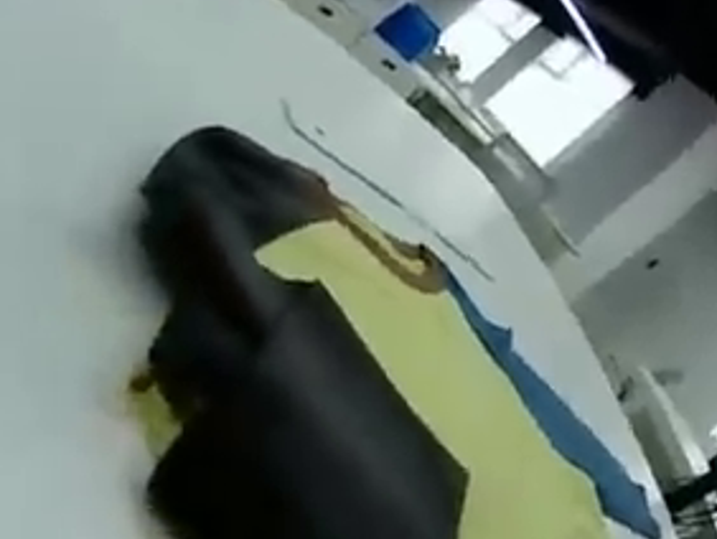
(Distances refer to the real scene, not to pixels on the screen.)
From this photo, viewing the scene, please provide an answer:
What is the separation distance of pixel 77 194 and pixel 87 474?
0.11 metres

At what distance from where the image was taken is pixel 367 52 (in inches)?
93.80

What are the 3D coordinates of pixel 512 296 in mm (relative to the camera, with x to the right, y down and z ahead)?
(183, 28, 619)

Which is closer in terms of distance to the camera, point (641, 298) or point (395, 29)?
point (395, 29)

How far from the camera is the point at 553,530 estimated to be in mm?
265

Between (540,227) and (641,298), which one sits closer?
(540,227)

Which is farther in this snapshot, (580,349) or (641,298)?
(641,298)

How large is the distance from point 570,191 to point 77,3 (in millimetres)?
4795

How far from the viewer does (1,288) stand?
125 mm

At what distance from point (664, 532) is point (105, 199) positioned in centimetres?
76.4

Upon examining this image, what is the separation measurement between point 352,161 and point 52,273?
34.3cm

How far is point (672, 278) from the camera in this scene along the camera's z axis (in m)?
4.82

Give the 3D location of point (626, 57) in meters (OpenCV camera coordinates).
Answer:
(3.090, -2.459, 5.218)

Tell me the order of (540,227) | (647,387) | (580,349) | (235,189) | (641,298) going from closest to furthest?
(235,189)
(580,349)
(647,387)
(540,227)
(641,298)

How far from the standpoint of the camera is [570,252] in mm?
3998

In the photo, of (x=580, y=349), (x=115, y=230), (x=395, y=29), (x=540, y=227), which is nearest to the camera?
(x=115, y=230)

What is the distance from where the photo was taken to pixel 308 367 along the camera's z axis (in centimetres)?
14.4

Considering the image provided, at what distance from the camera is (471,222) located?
712 mm

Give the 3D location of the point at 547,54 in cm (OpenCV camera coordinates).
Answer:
(245.1, -275.3, 614.9)

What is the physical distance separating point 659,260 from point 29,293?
586.0 cm

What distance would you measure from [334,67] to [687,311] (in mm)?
5122

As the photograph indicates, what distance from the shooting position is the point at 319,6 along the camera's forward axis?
2.17m

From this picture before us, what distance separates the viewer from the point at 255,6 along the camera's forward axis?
0.68 meters
